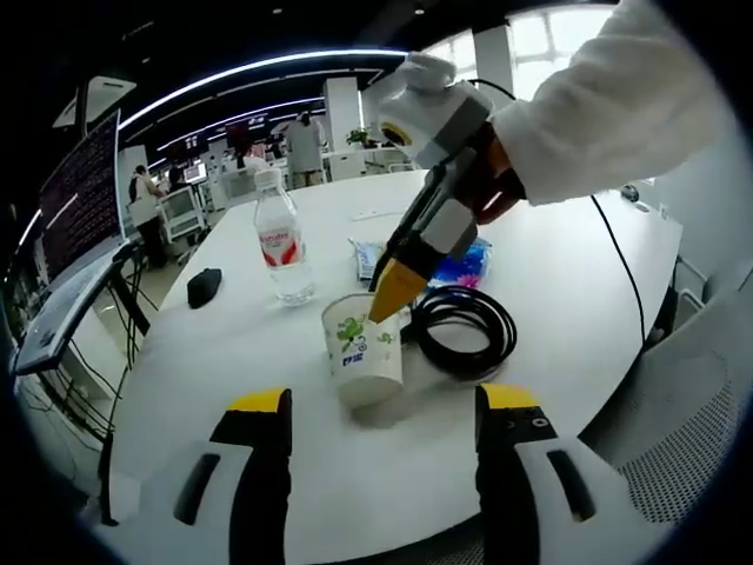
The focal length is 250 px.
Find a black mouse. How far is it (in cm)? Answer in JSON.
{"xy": [202, 287], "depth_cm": 33.5}
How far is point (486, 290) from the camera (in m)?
0.31
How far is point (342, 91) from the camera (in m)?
4.60
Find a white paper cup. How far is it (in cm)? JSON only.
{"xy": [361, 346], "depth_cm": 18.2}
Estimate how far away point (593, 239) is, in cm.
42.9
